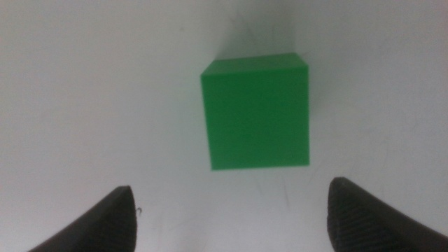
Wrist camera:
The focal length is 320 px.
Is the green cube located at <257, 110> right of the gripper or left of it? Right
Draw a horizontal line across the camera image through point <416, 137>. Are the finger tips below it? Yes
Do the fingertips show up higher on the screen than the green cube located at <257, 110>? No
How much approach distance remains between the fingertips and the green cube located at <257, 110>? 3.6 cm
